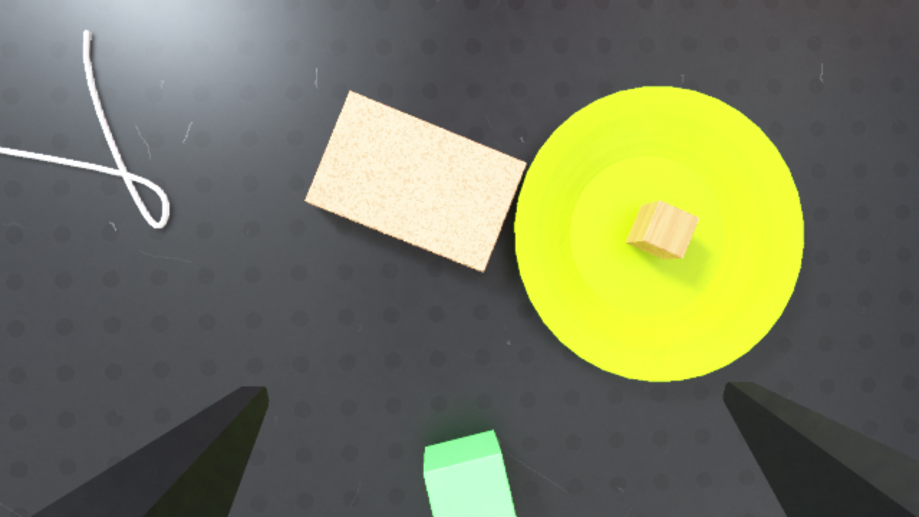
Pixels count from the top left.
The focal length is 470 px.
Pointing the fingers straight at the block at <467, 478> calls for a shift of 2 millimetres left and 171 millimetres down.
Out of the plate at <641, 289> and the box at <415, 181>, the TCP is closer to the box.
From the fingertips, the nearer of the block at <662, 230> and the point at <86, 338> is the block at <662, 230>.
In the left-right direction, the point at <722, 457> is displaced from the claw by 188 millimetres right.
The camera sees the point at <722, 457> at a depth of 344 millimetres.
